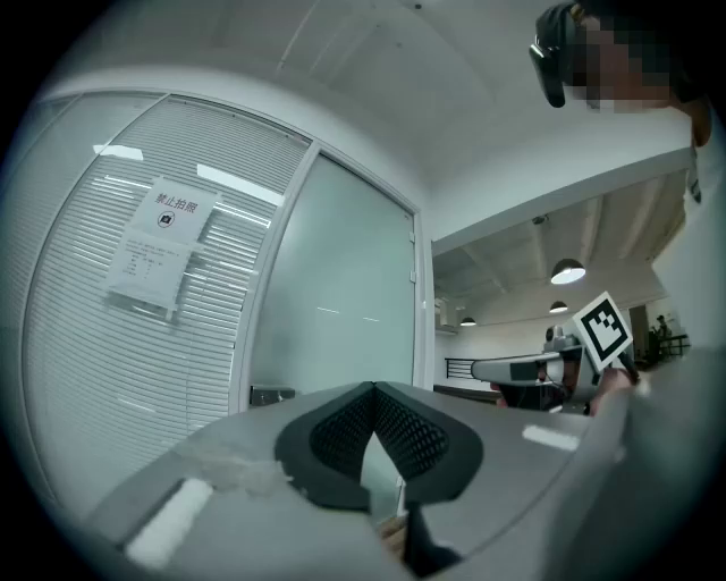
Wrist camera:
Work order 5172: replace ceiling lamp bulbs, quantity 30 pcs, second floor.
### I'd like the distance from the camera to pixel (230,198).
approx. 0.542 metres

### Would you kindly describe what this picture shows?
It is a fisheye view from a grey gripper in a bright indoor space, facing a glass partition with blinds and a door, with a person holding another device on the right.

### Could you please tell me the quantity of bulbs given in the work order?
The work order gives a quantity of 30 pcs.

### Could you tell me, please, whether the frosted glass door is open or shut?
The frosted glass door appears to be shut.

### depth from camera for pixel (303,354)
approx. 0.657 metres

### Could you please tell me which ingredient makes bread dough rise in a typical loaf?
Yeast

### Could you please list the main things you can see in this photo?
I can see a gripper with black jaws, a frosted glass door, window blinds, paper signs, hanging lamps, a black-and-white square marker and part of a person.

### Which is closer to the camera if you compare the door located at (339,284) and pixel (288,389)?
pixel (288,389)

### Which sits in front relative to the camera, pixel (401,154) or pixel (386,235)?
pixel (386,235)

